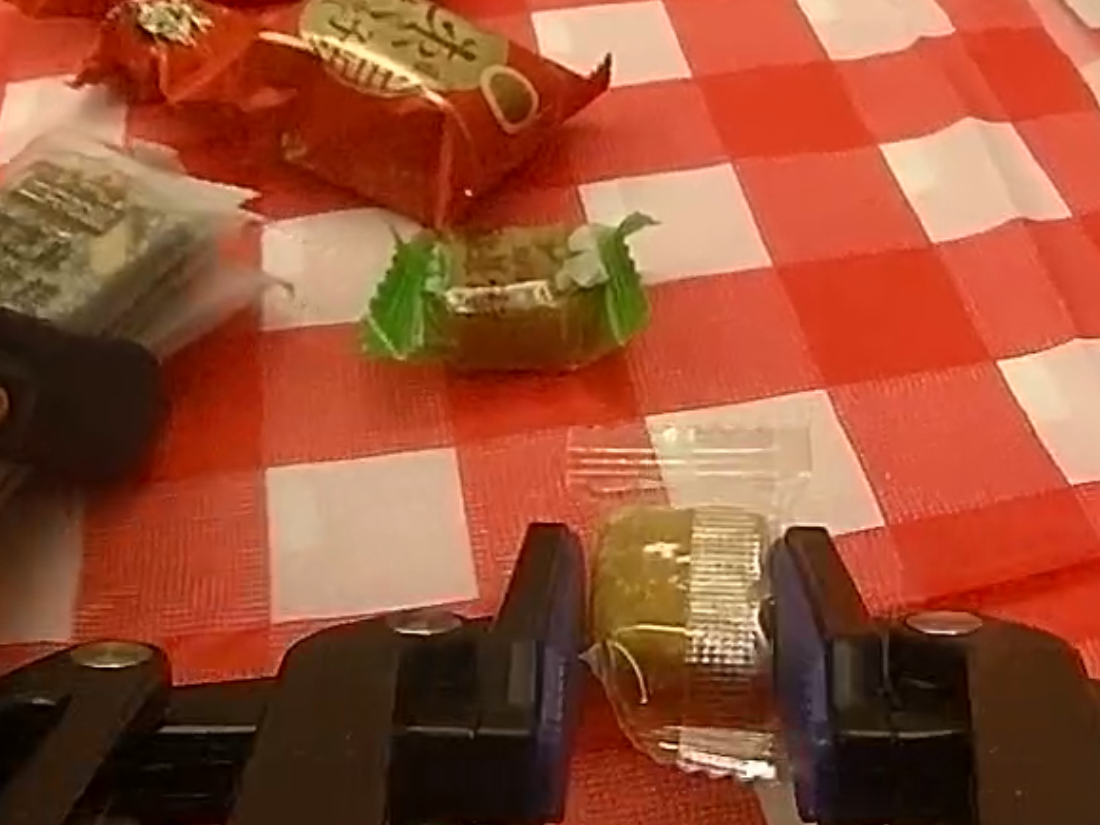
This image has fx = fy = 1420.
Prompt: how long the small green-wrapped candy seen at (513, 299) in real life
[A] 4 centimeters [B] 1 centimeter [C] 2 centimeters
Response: [A]

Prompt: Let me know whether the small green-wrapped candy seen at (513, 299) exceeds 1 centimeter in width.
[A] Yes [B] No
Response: [A]

